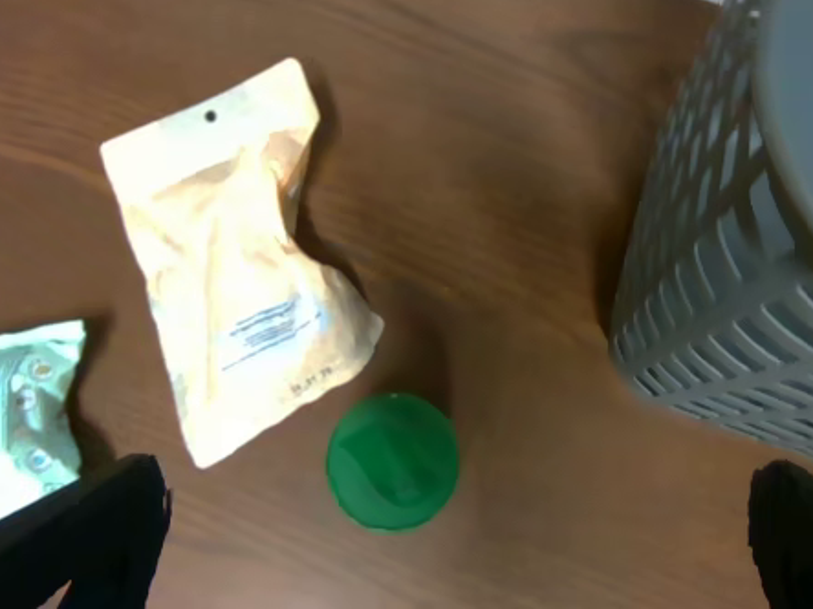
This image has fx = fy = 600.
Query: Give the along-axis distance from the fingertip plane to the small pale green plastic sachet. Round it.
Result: Looks like 16 centimeters.
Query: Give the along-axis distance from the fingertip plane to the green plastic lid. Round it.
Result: Looks like 15 centimeters.
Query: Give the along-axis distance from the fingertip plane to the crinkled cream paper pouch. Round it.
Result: Looks like 26 centimeters.
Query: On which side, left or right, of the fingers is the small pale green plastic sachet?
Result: From what I can see, left.
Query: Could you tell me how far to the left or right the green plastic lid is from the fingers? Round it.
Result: My estimate is 3 centimeters left.
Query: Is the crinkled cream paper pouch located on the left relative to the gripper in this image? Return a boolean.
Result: True
